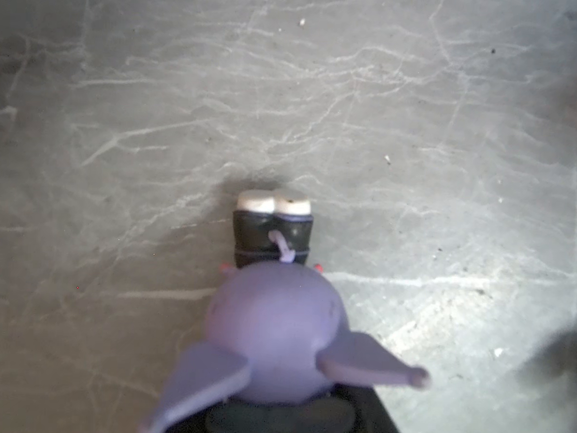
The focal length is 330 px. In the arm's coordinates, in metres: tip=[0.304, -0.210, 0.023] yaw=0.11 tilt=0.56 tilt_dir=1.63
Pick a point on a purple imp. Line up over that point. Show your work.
Purple imp: pixel (274, 337)
Where the gripper would land: (274, 361)
Offset right in the picture ≈ 0.000 m
Offset up in the picture ≈ 0.014 m
Picture right, in the arm's axes = (cos(yaw), sin(yaw)) = (cos(0.11), sin(0.11)) = (0.994, 0.110)
Picture up, in the arm's axes = (-sin(yaw), cos(yaw)) = (-0.110, 0.994)
Move = offset right × picture right + offset up × picture up = 0.000 × (0.994, 0.110) + 0.014 × (-0.110, 0.994) = (-0.002, 0.014) m
New position = tip + move = (0.304, -0.210) + (-0.002, 0.014) = (0.302, -0.196) m
Length of the move = √((-0.002)² + 0.014²) = 0.014 m
Lined up to begin with (within 0.02 m)? 0.014 < 0.02, so yes
